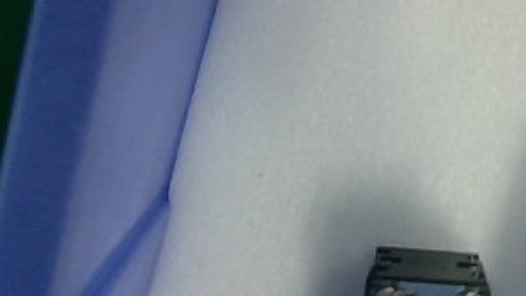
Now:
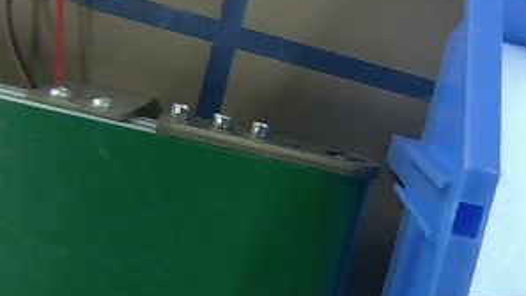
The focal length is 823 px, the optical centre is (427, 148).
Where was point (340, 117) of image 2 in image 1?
out of view
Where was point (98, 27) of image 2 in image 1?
out of view
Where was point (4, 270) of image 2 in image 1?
out of view
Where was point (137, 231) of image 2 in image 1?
out of view
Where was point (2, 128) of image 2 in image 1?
out of view
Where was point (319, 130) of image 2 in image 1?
out of view
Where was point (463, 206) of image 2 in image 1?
out of view
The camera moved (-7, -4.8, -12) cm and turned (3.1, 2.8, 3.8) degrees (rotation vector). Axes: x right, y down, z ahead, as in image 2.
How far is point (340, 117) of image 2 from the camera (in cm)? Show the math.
Match in image 1: out of view, so can't triangulate
Estimated depth ≈ 36.9 cm
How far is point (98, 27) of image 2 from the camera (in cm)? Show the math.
Match in image 1: out of view, so can't triangulate
Estimated depth ≈ 34.5 cm
